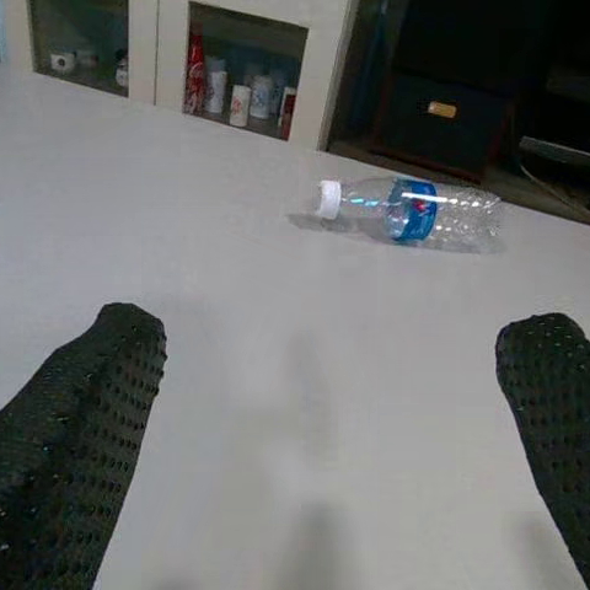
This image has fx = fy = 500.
1. gripper aperture needed for the bottle at (412, 212), in centimeters? A rough figure will do.
5
2. Depth estimate for the bottle at (412, 212), please. I need it in centimeters. A rough figure will do.
40
3. What would a ruler say the bottle at (412, 212) is, lengthwise, in centimeters? A rough figure will do.
15
